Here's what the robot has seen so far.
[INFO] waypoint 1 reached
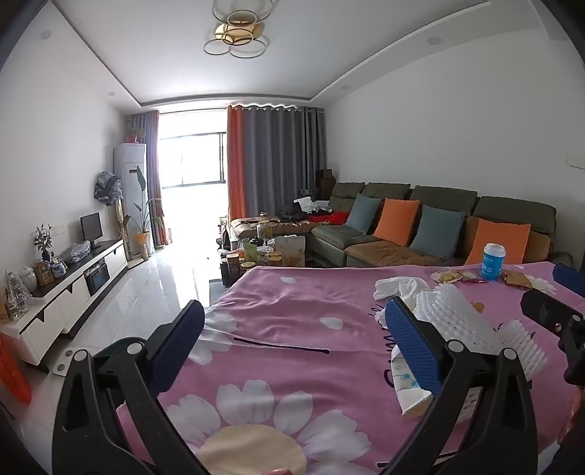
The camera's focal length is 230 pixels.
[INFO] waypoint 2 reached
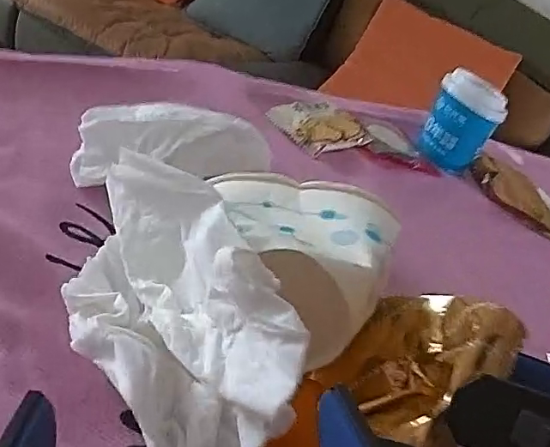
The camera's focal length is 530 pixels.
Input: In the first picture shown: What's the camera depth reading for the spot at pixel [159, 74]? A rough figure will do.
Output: About 1.8 m
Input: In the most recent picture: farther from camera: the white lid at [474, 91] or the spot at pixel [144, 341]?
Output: The white lid at [474, 91]
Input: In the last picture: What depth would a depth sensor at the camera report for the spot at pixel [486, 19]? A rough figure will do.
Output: About 1.4 m
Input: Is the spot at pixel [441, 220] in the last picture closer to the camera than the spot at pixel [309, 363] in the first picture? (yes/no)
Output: No
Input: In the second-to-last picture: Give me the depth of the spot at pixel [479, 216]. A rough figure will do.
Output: About 1.2 m
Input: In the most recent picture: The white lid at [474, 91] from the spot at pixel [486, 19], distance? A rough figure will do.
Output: About 1.2 m
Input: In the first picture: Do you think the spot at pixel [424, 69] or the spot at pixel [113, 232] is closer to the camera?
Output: The spot at pixel [424, 69]
